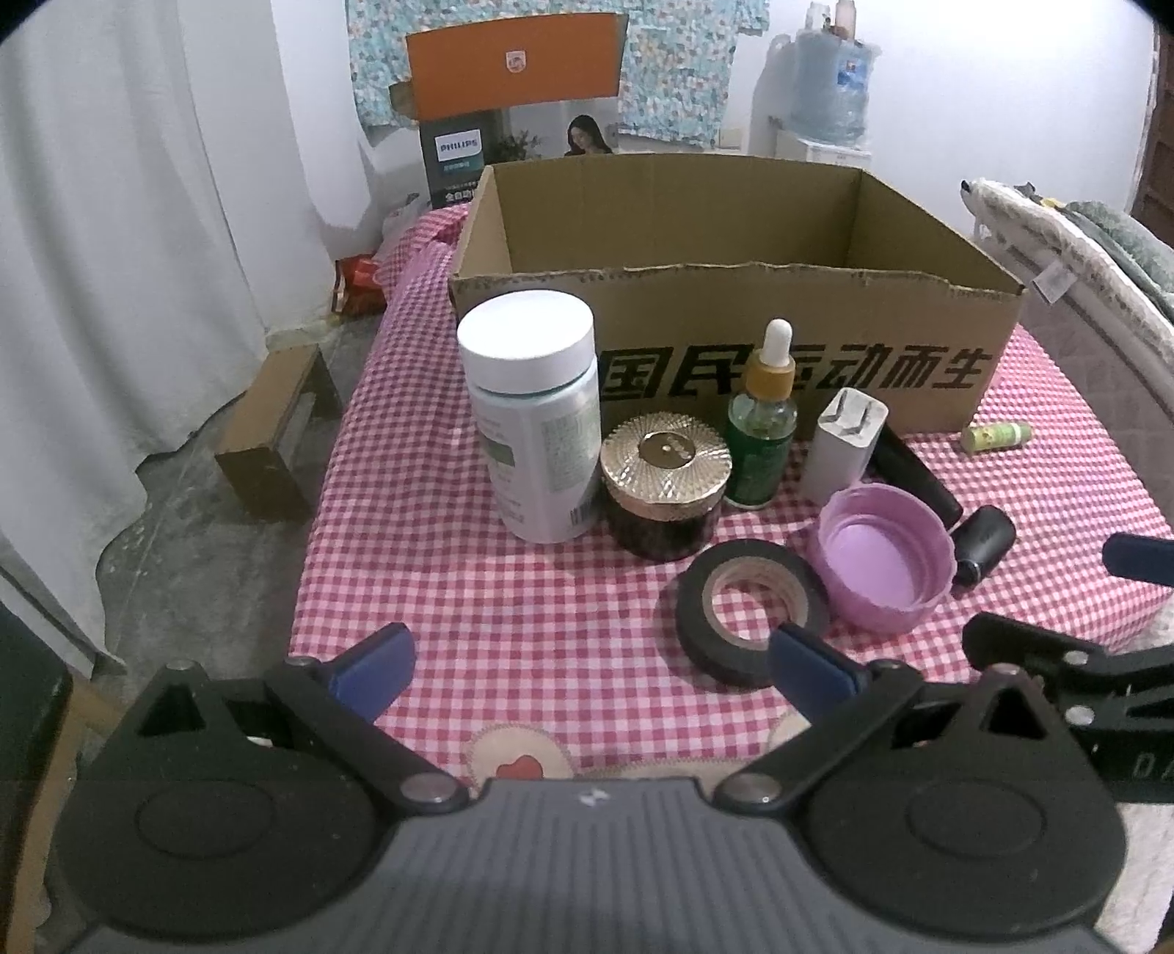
Give me the range from the camera to the brown cardboard box at <580, 230>. [mm]

397

What's the grasp width for the white cylindrical bottle at <527, 346>? [mm]

49

Of the two, the pink lid and the white cylindrical bottle at <527, 346>, which is closest to the camera?

white cylindrical bottle

